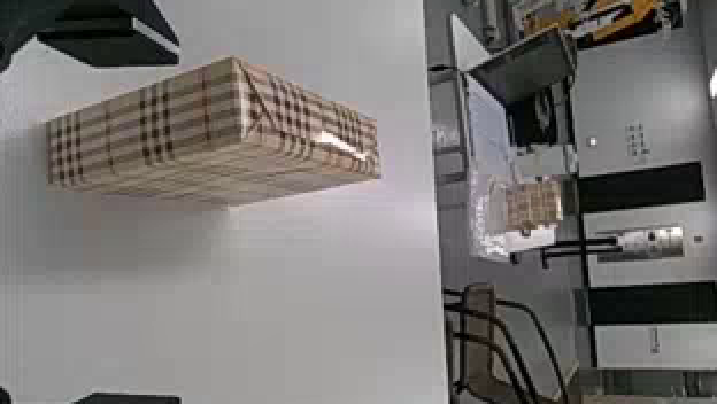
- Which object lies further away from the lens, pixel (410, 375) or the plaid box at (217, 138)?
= pixel (410, 375)
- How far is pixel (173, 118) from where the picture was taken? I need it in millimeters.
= 202
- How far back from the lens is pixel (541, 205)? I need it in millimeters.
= 1253
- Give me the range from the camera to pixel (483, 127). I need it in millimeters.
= 1265
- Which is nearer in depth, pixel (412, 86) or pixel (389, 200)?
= pixel (389, 200)
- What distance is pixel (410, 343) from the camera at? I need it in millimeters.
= 516
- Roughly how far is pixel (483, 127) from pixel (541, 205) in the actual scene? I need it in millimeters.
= 251
